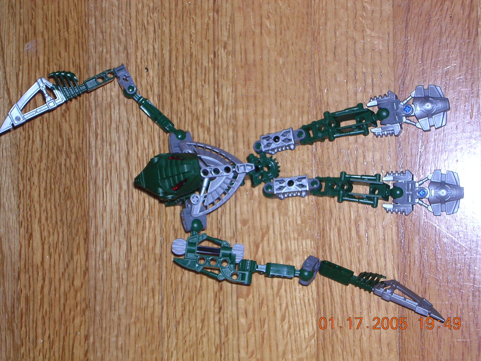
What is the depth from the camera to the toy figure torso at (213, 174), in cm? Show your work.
Edges: (186, 131), (186, 231)
True span parallel to the image plane ≈ 7.0 cm
Span in pixels = 231 - 131 = 100 px
Focal length ≈ 1000 px
Distance = focal length * true span / span in pixels = 1000 * 7.0 / 100 = 70.0 cm
